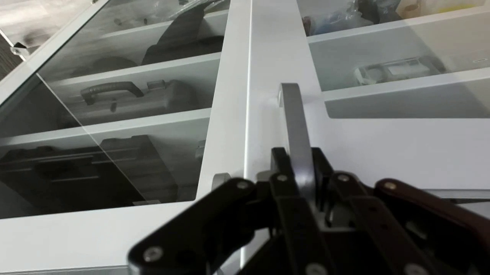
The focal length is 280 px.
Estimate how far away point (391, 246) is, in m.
0.08
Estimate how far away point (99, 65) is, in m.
0.85
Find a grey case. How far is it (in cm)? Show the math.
Location: (169, 97)
Opposite edges: (68, 108), (194, 90)
Apparent span = sqrt((194 - 68)^2 + (108 - 90)^2) = 127 px
True span ≈ 30.9 cm
Depth = focal length * true span / apparent span = 280 * 30.9 / 127 = 68.1 cm
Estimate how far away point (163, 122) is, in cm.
50.4
